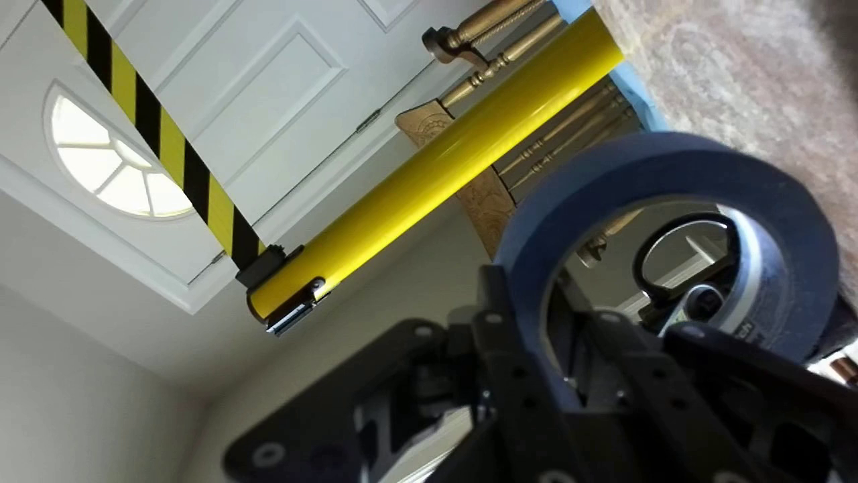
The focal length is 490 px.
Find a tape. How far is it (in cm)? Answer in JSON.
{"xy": [84, 31], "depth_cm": 61.6}
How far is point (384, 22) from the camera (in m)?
1.636
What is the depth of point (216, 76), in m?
1.663
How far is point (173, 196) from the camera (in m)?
1.917
